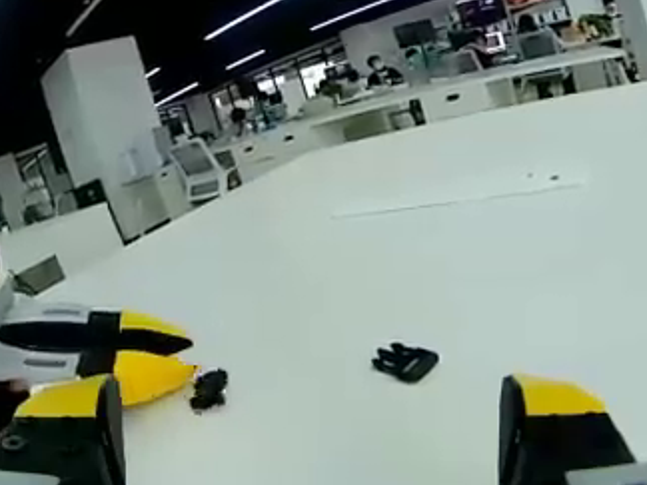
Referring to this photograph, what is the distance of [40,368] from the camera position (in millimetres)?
196

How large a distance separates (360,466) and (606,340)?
0.127m

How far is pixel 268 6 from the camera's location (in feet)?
14.821

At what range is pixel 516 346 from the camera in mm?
192

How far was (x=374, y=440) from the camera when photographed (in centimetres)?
16.7

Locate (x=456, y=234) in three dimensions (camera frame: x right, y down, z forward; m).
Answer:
(0.112, -0.006, 0.345)

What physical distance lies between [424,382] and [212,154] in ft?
11.075

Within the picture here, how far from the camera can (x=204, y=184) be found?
341.0 centimetres

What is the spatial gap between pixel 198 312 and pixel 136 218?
4.442 m

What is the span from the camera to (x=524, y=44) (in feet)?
10.543

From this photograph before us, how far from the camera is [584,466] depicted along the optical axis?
6.6 cm

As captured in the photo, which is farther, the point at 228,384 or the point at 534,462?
the point at 228,384

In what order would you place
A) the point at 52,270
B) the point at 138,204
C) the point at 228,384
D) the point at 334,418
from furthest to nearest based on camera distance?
the point at 138,204 > the point at 52,270 > the point at 228,384 > the point at 334,418

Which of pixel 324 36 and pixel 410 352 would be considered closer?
pixel 410 352

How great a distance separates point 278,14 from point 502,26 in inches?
105.47

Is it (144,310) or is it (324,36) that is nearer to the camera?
(144,310)

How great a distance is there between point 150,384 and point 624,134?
58.0 centimetres

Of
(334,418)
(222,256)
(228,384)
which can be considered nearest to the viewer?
(334,418)

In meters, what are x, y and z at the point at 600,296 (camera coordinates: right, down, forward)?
(0.153, 0.033, 0.198)

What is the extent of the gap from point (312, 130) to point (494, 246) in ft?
9.094

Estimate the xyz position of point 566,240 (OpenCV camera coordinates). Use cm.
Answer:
(17.2, 0.2, 26.7)

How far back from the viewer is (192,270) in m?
0.472

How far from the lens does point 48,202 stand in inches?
195.72
